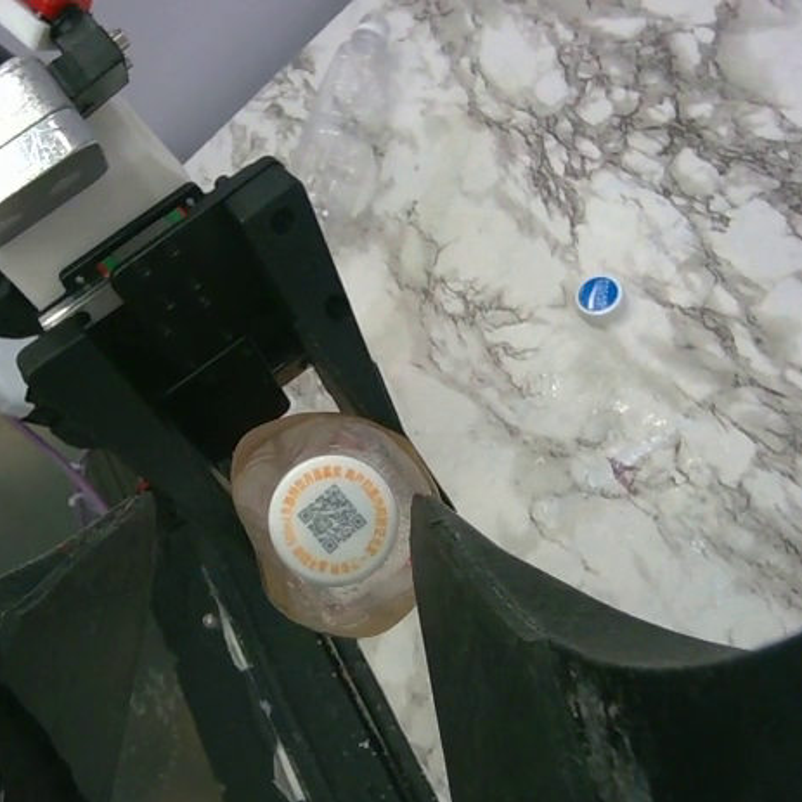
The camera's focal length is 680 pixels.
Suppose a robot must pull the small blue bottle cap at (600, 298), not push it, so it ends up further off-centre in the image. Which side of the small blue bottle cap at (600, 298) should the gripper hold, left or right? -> right
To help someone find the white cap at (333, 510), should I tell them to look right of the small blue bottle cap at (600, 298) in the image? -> no
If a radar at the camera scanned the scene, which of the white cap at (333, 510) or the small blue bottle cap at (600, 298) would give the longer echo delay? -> the small blue bottle cap
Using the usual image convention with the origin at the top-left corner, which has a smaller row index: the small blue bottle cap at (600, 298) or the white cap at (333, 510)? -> the small blue bottle cap
